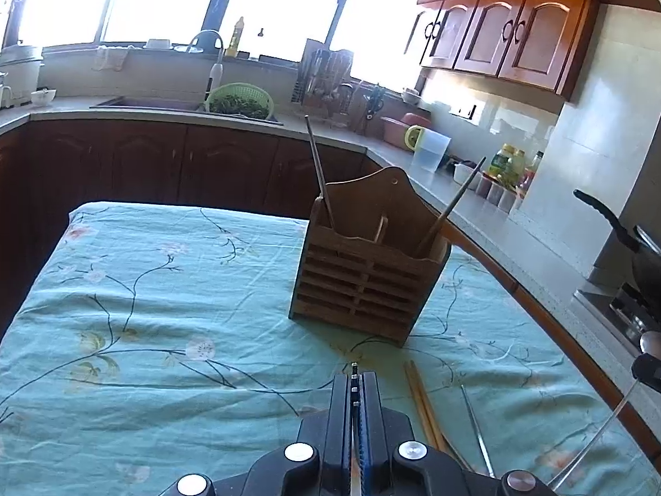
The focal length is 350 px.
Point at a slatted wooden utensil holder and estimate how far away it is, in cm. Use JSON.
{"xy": [360, 278], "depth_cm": 36.4}
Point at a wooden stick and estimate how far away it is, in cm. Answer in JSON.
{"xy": [435, 228], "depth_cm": 38.6}
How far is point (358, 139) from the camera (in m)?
1.446
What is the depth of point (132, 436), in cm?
20.8
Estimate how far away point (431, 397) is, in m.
0.353
